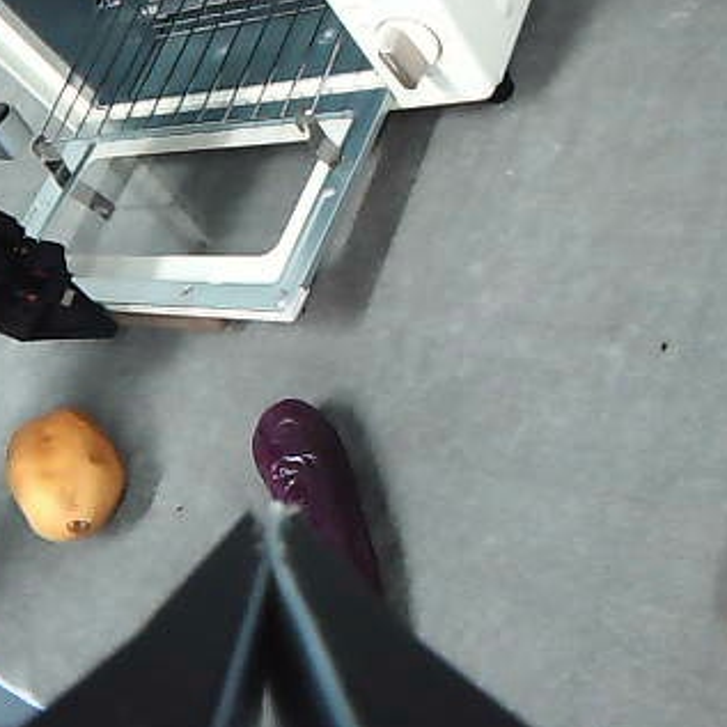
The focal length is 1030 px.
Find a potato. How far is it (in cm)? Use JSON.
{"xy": [67, 471], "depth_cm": 59.1}
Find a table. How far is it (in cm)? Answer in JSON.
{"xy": [608, 319], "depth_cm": 49.9}
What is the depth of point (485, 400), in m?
0.515
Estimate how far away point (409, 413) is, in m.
0.537
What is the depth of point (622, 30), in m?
0.585
